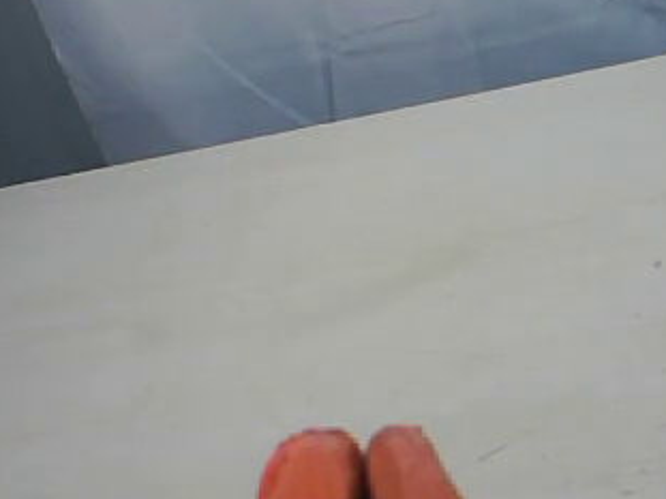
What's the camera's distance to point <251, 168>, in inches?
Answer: 25.8
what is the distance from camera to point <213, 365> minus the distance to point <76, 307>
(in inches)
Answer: -3.0
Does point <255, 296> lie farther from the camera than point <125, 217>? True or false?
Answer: False
